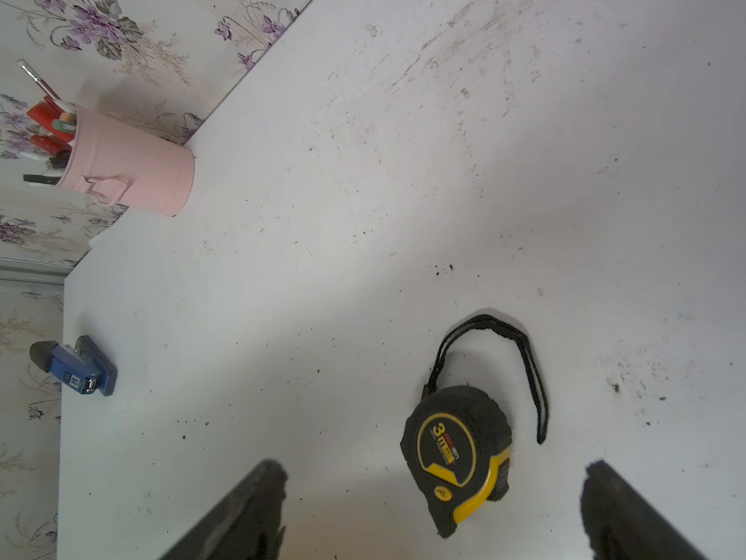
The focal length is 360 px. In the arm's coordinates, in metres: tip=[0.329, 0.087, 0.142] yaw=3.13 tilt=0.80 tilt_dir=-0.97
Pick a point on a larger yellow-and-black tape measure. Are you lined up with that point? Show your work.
Larger yellow-and-black tape measure: pixel (455, 444)
Spot straight below the gripper: (545, 407)
Error right in the image ≈ -0.043 m
Error up in the image ≈ -0.018 m
Image right, in the arm's axes = (cos(yaw), sin(yaw)) = (cos(3.13), sin(3.13)) = (-1.000, 0.012)
Image up, in the arm's axes = (-sin(yaw), cos(yaw)) = (-0.012, -1.000)
Move = error right · image right + error up · image up = -0.043 · (-1.000, 0.012) + (-0.018) · (-0.012, -1.000) = (0.043, 0.017) m
Goal = tip + move = (0.329, 0.087) + (0.043, 0.017) = (0.372, 0.104) m
Length of the move = √(0.043² + 0.017²) = 0.046 m
Lined up (within 0.02 m)? 0.046 ≥ 0.02, so no
